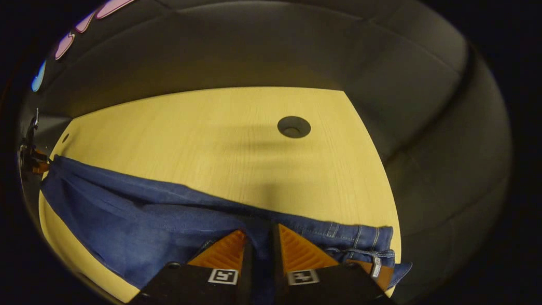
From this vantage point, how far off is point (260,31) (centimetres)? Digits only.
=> 20.3
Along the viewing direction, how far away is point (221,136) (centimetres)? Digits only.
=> 24.4
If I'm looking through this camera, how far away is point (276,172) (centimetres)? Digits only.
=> 20.7
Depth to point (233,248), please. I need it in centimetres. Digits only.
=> 9.5
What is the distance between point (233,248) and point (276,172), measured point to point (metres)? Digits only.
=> 0.126
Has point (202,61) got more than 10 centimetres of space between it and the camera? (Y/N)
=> Y
